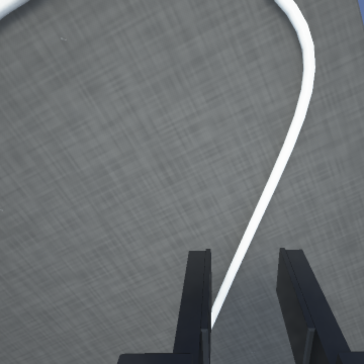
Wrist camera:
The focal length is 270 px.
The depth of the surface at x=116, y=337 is 22.7 cm.
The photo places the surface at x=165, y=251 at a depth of 19.5 cm.
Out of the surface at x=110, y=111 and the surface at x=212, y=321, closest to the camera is the surface at x=110, y=111.
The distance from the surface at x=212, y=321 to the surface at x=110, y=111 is 16.6 cm.
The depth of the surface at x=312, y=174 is 16.7 cm.
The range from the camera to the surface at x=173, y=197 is 18.0 cm.
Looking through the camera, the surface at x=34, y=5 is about 14.9 cm away.
